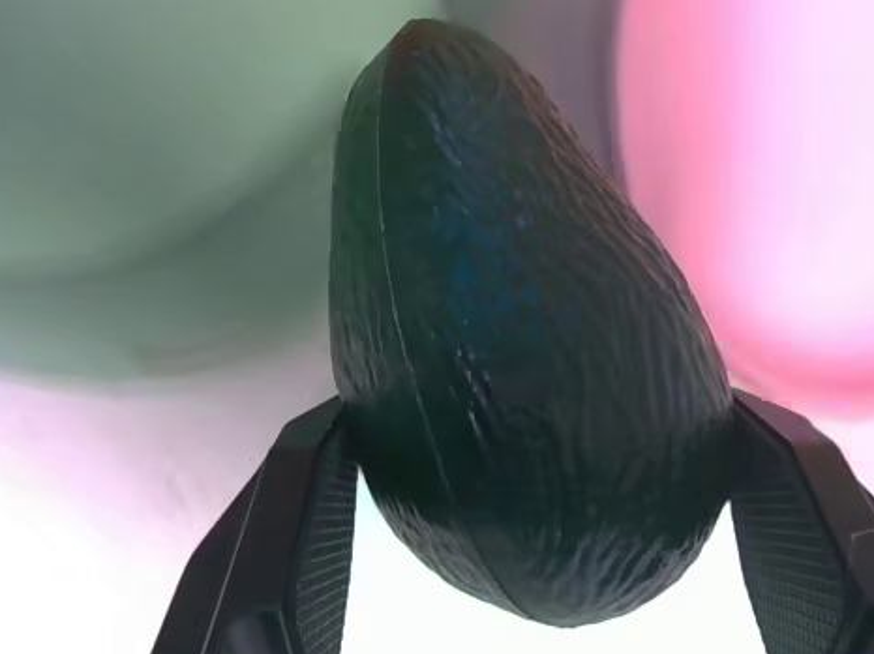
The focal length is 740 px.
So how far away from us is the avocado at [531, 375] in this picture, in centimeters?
It's roughly 9.9 cm from the lens.
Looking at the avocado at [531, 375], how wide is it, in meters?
Just about 0.057 m.
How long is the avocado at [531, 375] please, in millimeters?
Somewhere around 90 mm.
